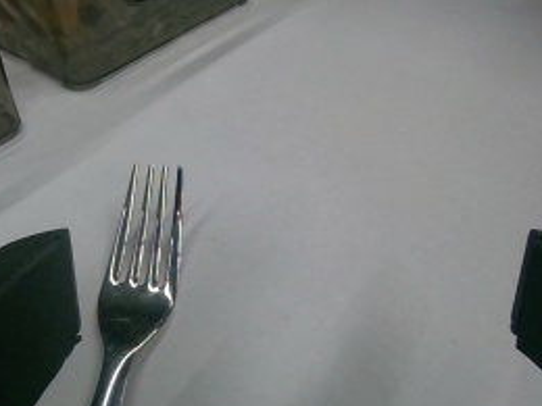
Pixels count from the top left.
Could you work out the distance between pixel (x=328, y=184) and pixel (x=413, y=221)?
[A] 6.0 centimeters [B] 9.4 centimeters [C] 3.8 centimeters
C
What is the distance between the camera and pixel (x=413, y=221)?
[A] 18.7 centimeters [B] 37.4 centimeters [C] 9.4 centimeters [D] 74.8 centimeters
A
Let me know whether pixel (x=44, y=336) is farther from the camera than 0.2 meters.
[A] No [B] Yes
A
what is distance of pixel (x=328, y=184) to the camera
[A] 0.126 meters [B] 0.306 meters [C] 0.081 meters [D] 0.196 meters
D
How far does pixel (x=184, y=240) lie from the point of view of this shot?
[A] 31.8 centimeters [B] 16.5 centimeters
B
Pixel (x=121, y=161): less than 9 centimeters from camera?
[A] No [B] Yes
A
